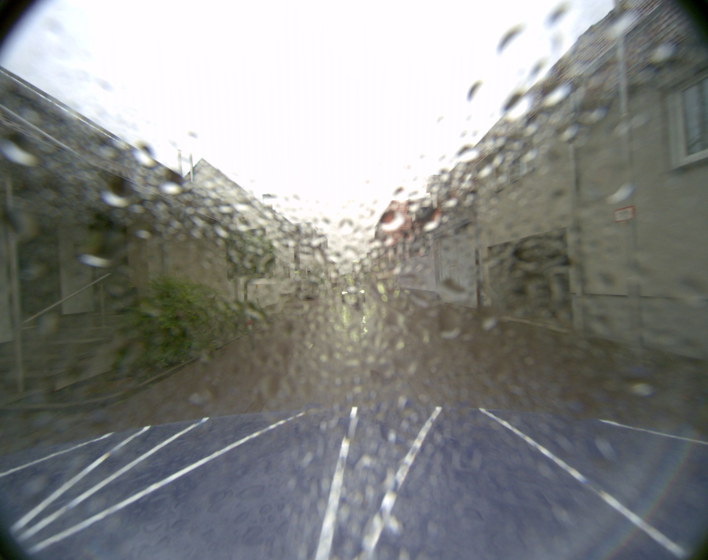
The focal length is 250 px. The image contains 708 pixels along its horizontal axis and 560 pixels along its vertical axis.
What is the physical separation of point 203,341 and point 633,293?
7.58 m

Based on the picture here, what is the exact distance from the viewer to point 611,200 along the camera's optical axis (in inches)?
173

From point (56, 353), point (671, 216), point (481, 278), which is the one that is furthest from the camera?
point (481, 278)

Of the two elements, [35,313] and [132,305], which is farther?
[35,313]

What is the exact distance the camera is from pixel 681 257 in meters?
3.54

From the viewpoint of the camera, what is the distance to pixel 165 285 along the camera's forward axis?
511cm

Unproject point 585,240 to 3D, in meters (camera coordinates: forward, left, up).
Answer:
(4.95, -4.58, 0.84)

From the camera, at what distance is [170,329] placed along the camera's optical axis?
15.6ft

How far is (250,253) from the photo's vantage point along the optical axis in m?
9.88

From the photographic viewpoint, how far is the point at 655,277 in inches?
152

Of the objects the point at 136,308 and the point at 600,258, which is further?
the point at 136,308

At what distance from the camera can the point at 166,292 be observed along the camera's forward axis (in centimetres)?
500

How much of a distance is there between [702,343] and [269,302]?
1773cm

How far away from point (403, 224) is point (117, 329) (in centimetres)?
2381

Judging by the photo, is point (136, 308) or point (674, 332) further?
point (136, 308)

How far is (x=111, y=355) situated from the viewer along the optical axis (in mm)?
4646

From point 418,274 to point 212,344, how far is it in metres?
13.0

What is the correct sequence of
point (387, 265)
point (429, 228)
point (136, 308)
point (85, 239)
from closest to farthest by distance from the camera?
point (136, 308), point (85, 239), point (429, 228), point (387, 265)

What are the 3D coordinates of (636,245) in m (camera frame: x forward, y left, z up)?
(3.69, -4.18, 0.56)

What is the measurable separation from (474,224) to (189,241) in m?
9.40

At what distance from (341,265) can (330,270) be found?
9091mm

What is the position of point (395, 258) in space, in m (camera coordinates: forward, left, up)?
(23.52, -3.77, 2.30)

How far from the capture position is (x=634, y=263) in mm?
3668
